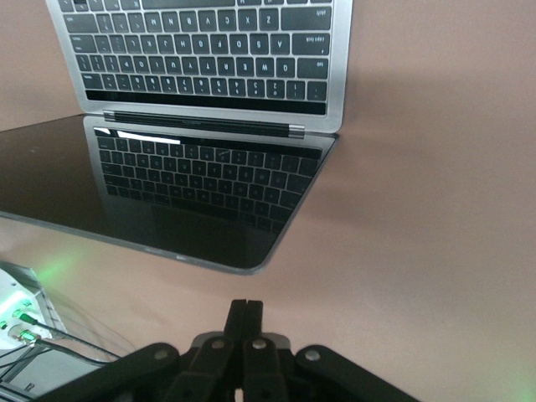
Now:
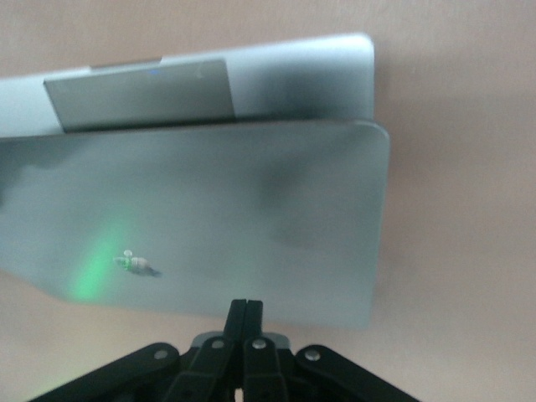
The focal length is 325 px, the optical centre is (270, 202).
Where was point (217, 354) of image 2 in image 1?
on the gripper
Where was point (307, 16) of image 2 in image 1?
out of view
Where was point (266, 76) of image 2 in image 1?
out of view
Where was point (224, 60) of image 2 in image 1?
out of view
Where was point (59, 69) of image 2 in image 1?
out of view
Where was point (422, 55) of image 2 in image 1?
out of view
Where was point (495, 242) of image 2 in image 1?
[465, 32]
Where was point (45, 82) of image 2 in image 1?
out of view
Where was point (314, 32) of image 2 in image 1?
out of view
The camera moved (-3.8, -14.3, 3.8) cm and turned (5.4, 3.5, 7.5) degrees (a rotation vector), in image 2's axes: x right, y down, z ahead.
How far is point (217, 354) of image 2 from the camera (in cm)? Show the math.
Same point in image 1: it moves with the camera, so can't triangulate
Depth by eye ~ 11.1 cm
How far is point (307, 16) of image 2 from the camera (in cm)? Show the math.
Same point in image 1: out of view, so can't triangulate
Depth by eye ~ 17.7 cm
